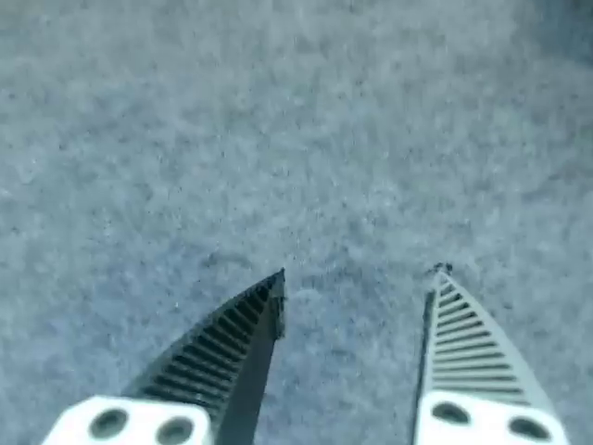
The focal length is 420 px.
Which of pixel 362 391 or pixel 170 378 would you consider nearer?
pixel 170 378

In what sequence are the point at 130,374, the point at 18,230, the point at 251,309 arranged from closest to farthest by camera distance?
1. the point at 251,309
2. the point at 130,374
3. the point at 18,230

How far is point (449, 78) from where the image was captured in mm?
167

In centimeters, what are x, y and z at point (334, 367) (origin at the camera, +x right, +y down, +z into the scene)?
(1.3, 5.0, 14.3)

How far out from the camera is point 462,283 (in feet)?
0.47

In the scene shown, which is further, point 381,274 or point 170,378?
point 381,274

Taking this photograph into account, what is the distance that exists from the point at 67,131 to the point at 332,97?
0.13 metres

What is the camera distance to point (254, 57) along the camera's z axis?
19.2 cm

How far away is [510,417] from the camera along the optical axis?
7.2cm

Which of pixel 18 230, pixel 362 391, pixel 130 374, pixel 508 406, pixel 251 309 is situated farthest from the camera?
pixel 18 230

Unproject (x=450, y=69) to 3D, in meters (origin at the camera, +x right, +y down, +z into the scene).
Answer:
(0.062, -0.061, 0.169)

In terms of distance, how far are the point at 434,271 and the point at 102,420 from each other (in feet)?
0.36

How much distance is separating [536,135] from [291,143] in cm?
9.2

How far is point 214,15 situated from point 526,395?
20.2cm

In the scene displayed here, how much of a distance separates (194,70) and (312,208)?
0.09m

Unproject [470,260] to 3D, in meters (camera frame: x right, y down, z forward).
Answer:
(0.060, 0.014, 0.144)

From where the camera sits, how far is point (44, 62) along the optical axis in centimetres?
22.2

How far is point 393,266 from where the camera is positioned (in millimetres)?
149

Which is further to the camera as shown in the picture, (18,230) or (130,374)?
(18,230)

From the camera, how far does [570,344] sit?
0.13 meters

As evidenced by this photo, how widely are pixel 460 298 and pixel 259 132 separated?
0.356 ft

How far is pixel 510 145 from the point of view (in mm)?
154

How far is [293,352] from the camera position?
0.15 metres
